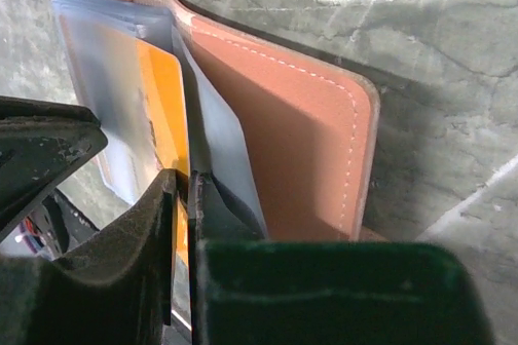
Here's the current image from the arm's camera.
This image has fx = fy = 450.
With respect to the gripper, is the card holder @ (x=303, y=103) located on the left or on the right?
Right

Estimate the camera's range to the card holder @ (x=303, y=103). [cm]
11.3 cm

